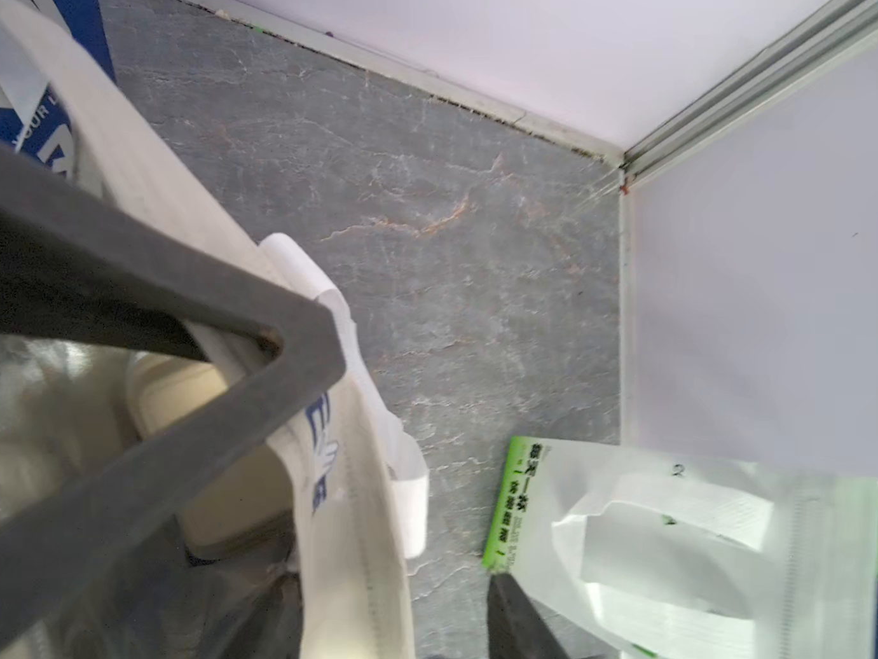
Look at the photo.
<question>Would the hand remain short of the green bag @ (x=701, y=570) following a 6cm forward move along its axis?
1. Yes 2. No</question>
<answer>1</answer>
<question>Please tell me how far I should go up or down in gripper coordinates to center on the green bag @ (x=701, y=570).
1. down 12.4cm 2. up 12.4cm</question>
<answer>1</answer>
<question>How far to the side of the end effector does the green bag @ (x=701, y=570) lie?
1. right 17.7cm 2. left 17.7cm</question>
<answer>1</answer>
